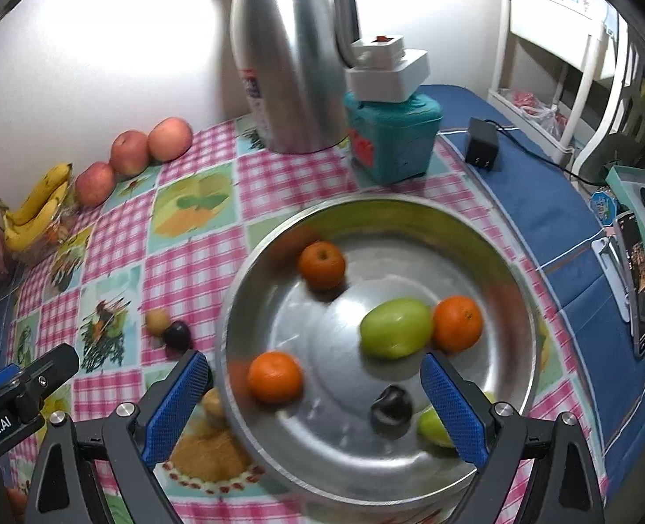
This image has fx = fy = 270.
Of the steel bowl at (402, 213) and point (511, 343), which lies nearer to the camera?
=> point (511, 343)
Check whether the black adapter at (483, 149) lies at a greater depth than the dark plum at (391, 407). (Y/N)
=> Y
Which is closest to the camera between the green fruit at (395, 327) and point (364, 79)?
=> green fruit at (395, 327)
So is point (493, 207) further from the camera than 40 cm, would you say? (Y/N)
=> N
